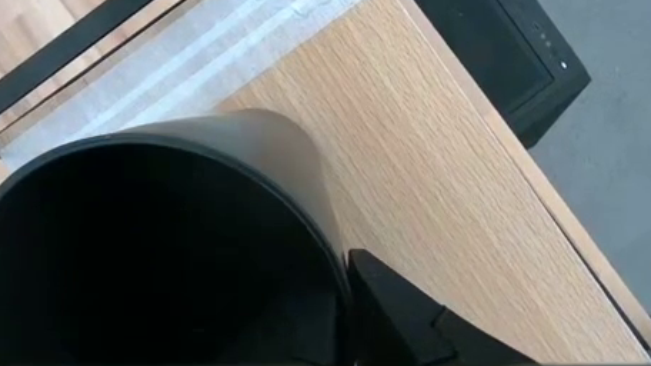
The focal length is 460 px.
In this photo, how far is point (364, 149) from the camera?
0.722 ft

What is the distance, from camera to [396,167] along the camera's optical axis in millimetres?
221

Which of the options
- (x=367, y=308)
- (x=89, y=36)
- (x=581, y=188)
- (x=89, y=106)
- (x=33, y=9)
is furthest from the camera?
(x=581, y=188)

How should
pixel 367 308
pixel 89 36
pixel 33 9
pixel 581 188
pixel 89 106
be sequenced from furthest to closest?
pixel 581 188, pixel 33 9, pixel 89 106, pixel 89 36, pixel 367 308

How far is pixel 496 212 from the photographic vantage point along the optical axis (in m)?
0.223

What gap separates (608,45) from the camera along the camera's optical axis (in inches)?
51.74

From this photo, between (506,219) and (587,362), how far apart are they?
0.080 meters

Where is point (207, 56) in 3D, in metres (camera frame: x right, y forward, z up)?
(-0.056, 0.217, 0.060)

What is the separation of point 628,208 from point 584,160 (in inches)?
7.08

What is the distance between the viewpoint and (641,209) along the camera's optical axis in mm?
1308

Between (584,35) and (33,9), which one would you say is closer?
(33,9)

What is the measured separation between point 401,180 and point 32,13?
0.328 m

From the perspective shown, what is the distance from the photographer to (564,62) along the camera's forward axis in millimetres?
763

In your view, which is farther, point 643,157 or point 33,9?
point 643,157

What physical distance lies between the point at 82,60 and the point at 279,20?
95 millimetres

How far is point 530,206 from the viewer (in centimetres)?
22.3

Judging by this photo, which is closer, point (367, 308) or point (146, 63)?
point (367, 308)

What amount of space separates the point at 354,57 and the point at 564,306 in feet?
0.509

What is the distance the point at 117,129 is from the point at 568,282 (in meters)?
0.227

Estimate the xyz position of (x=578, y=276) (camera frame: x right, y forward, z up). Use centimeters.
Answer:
(12.1, 22.5, -4.5)

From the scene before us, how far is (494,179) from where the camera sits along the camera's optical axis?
22.3 centimetres

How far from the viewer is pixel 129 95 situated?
215 mm

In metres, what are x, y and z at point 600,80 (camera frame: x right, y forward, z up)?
(0.758, 1.310, 0.282)
